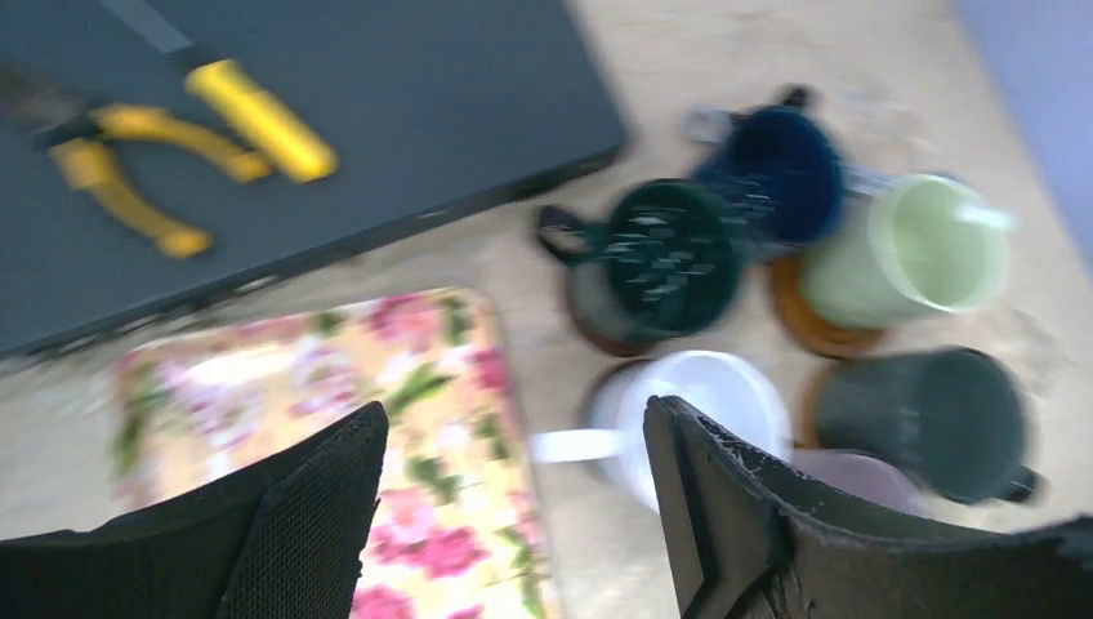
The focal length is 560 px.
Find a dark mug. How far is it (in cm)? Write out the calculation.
Location: (923, 409)
Opposite edges: (923, 353), (927, 486)
Apparent size = sqrt((927 - 923)^2 + (486 - 353)^2) = 133 px
Real size: about 7.6 cm
Depth = focal length * real size / apparent size = 560 * 7.6 / 133 = 32.0 cm
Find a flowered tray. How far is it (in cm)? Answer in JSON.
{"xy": [233, 390], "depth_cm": 32.2}
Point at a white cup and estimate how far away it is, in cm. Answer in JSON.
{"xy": [712, 379], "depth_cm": 30.4}
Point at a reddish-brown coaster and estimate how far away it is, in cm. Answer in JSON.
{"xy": [837, 342], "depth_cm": 40.2}
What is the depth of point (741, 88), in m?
0.44
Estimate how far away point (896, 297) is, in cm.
33.0
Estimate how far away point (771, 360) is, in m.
0.40
